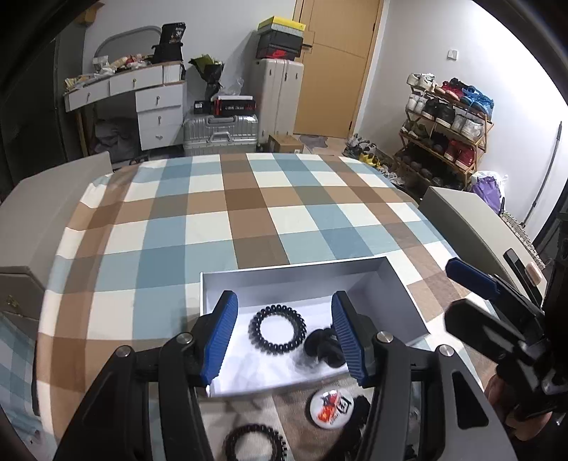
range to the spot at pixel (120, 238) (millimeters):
251
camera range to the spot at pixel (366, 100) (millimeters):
1917
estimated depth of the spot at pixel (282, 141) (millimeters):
1344
